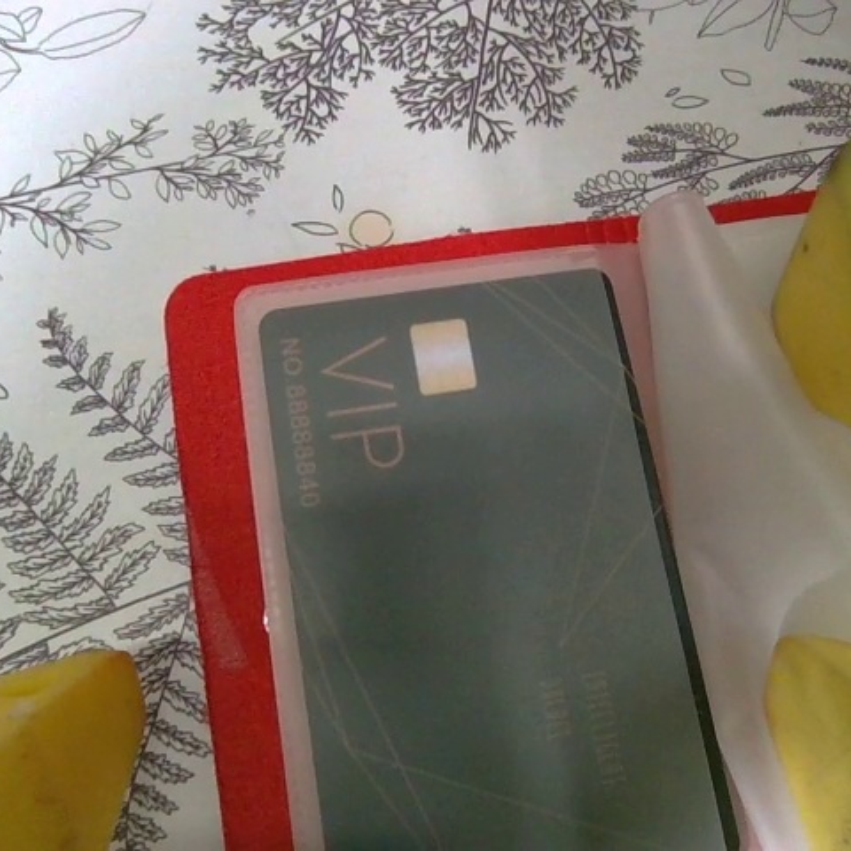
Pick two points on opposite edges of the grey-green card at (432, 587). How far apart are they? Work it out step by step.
True span: about 5.4 cm
Endpoints: (294, 605), (671, 557)
Span in pixels = sqrt((671 - 294)^2 + (605 - 557)^2) = 380 px
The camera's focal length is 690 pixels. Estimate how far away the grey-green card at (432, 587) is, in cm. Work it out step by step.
Depth = focal length * true span / span in pixels = 690 * 5.4 / 380 = 9.8 cm
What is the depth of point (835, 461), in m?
0.096
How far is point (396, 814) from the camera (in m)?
0.092
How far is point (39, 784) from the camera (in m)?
0.072
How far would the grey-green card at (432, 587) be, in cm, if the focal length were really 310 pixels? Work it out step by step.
Depth = focal length * true span / span in pixels = 310 * 5.4 / 380 = 4.4 cm
